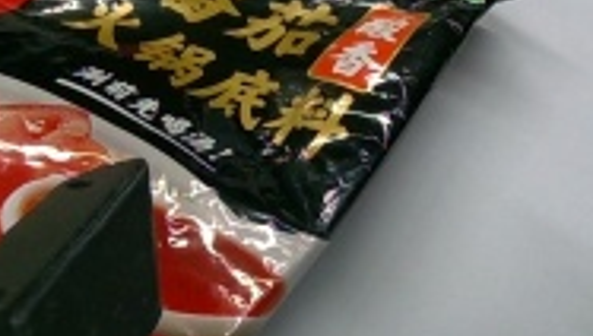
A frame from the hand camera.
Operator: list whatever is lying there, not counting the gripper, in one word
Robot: packet
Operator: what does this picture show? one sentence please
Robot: a shiny black, white and red food packet with gold chinese writing lies on a plain grey surface, with a dark gripper finger at the lower left.
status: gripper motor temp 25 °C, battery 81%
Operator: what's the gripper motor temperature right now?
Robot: the gripper motor is at 25 °C.
Operator: In this picture, how far from the camera is the point seen at (80, 64)?
Robot: Roughly 156 millimeters
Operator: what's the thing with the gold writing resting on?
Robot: a plain grey surface
